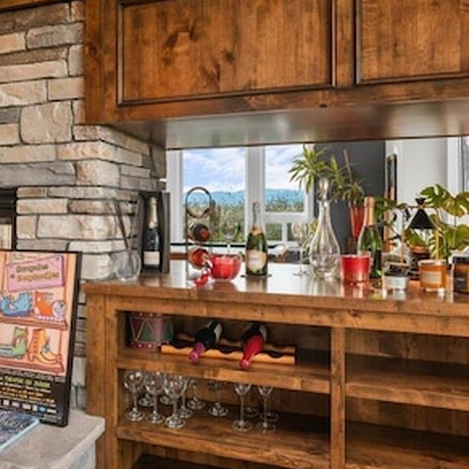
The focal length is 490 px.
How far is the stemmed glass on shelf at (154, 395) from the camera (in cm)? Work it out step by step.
Edges: (152, 372), (155, 424)
Actual size ~ 20.0 cm
Apparent size = sqrt((155 - 152)**2 + (424 - 372)**2) = 52 px
Distance = focal length * actual size / apparent size = 490 * 20.0 / 52 = 188.5 cm
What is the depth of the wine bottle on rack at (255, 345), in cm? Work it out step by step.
Edges: (257, 322), (247, 369)
Actual size ~ 17.7 cm
Apparent size = sqrt((257 - 247)**2 + (369 - 322)**2) = 48 px
Distance = focal length * actual size / apparent size = 490 * 17.7 / 48 = 180.7 cm
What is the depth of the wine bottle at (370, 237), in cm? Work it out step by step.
Edges: (370, 197), (370, 278)
Actual size ~ 33.1 cm
Apparent size = 278 - 197 = 81 px
Distance = focal length * actual size / apparent size = 490 * 33.1 / 81 = 200.2 cm
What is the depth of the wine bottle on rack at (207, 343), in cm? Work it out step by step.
Edges: (188, 357), (221, 324)
Actual size ~ 17.6 cm
Apparent size = sqrt((221 - 188)**2 + (357 - 324)**2) = 47 px
Distance = focal length * actual size / apparent size = 490 * 17.6 / 47 = 183.5 cm
